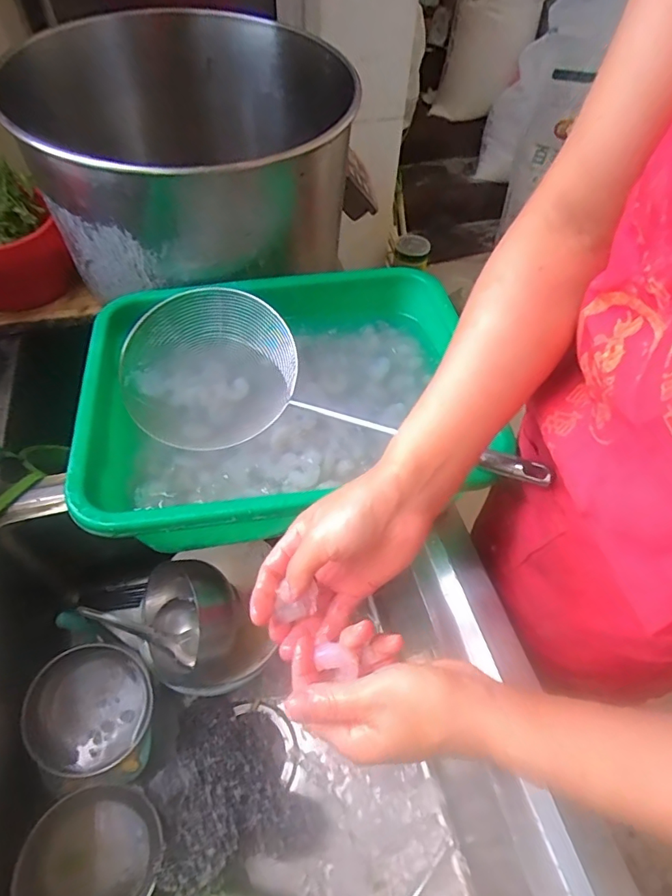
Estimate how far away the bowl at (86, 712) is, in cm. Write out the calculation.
Opposite edges: (86, 644), (86, 779)
Real size ≈ 14.2 cm
Size in the image = 779 - 644 = 135 px
Focal length ≈ 490 px
Distance = focal length · real size / size in the image = 490 · 14.2 / 135 = 51.5 cm
